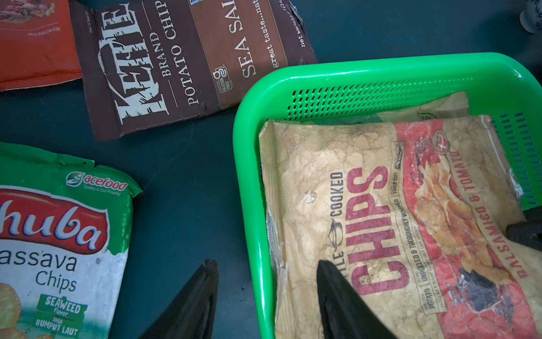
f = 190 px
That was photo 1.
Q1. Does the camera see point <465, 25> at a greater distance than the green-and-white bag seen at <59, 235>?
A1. Yes.

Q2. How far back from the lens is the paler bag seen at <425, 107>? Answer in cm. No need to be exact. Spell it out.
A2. Twenty-six centimetres.

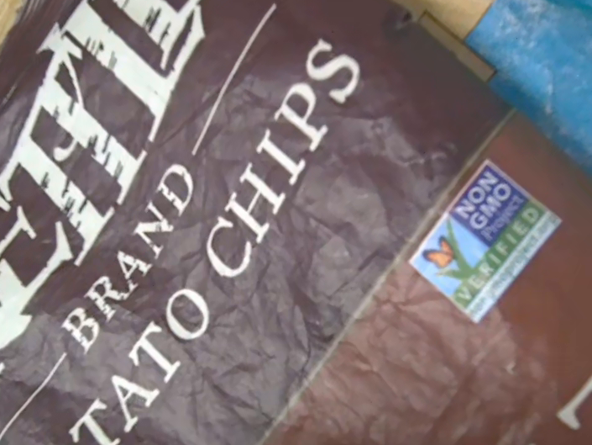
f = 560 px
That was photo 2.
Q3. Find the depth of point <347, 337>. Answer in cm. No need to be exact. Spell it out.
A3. Twelve centimetres.

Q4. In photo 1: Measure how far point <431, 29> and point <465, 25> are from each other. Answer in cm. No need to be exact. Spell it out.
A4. Eight centimetres.

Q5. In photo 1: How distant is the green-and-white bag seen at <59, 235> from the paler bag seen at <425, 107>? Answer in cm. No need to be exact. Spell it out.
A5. Forty-six centimetres.

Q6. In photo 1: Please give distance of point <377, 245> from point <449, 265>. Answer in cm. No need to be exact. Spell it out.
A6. Seven centimetres.

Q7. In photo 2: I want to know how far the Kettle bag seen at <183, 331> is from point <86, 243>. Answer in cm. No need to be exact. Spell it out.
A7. Four centimetres.

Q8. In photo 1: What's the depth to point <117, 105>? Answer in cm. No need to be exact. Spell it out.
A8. Twenty-two centimetres.

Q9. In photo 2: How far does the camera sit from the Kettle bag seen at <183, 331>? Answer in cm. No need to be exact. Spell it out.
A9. Fourteen centimetres.

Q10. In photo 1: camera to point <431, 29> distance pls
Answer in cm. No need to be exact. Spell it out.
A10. Thirty-four centimetres.

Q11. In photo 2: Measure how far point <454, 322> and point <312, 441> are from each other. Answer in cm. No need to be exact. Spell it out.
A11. Four centimetres.

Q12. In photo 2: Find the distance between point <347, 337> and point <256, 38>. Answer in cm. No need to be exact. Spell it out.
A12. Seven centimetres.

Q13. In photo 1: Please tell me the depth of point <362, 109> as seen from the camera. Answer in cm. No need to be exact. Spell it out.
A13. Twenty-five centimetres.

